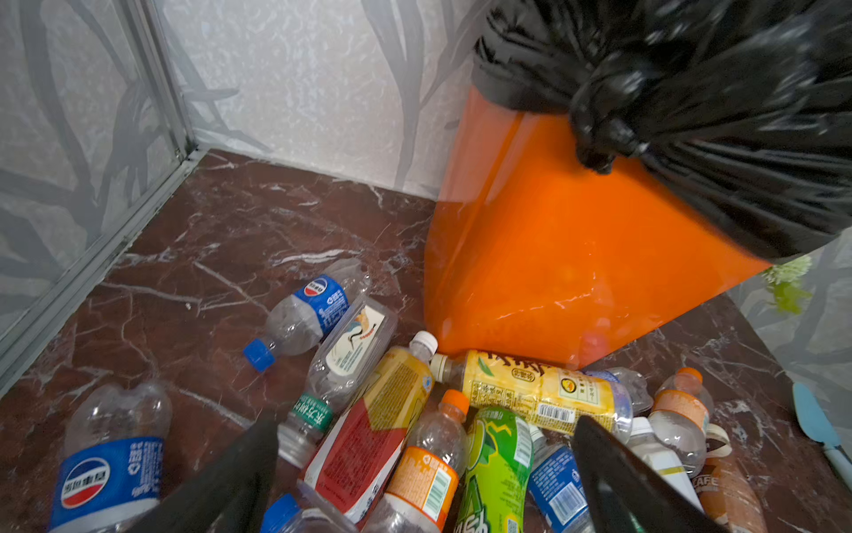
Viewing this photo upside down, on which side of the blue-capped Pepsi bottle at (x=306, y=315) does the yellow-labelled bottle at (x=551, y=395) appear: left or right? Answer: Left
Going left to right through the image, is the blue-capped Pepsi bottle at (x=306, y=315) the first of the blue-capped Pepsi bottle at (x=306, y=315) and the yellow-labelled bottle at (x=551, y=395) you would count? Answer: Yes
